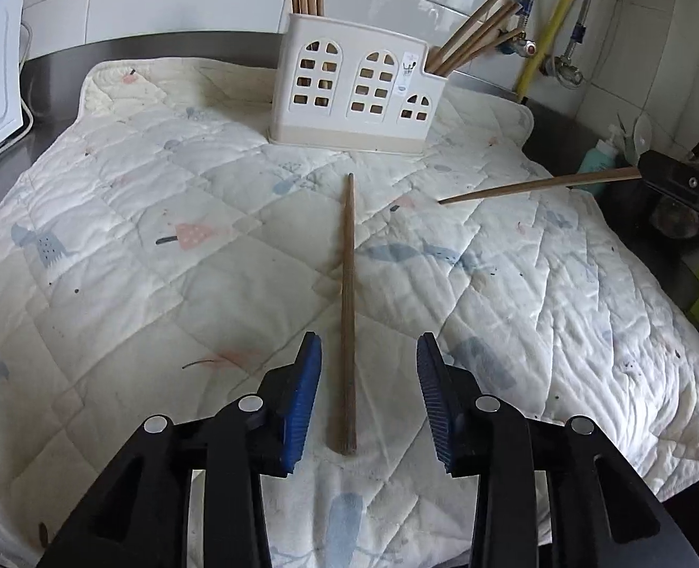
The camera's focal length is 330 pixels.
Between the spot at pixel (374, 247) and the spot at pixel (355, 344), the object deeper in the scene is the spot at pixel (374, 247).
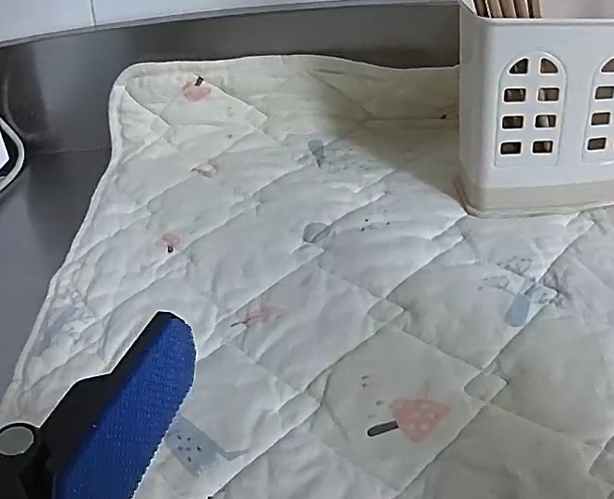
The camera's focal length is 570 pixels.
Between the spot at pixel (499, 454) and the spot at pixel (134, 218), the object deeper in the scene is the spot at pixel (134, 218).
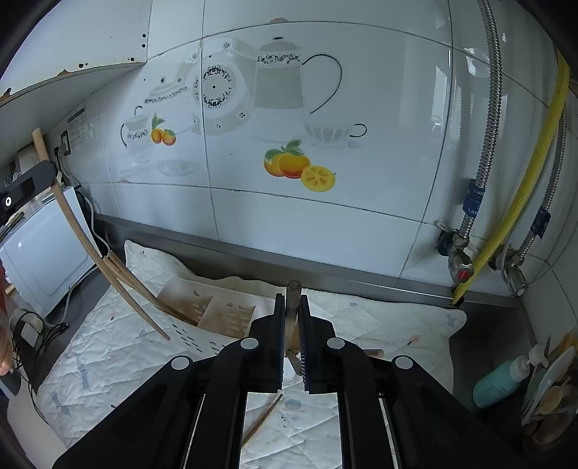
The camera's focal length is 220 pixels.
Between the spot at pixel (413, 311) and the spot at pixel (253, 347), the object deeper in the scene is the spot at pixel (413, 311).
